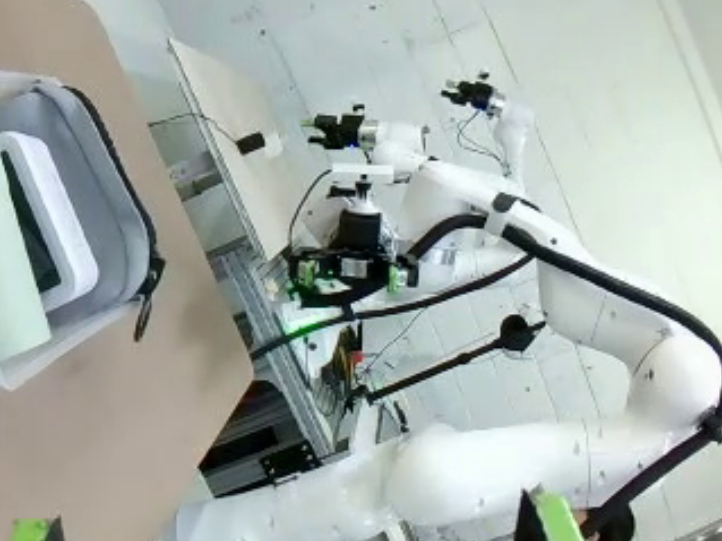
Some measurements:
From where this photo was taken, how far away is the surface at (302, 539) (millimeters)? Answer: 1000 millimeters
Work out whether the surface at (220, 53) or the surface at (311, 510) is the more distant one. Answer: The surface at (220, 53)
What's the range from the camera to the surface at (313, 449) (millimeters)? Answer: 2198 millimeters
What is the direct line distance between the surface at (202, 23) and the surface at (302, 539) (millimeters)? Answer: 2942 millimeters
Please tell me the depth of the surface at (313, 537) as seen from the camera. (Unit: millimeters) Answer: 999 millimeters
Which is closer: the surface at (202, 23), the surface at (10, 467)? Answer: The surface at (10, 467)
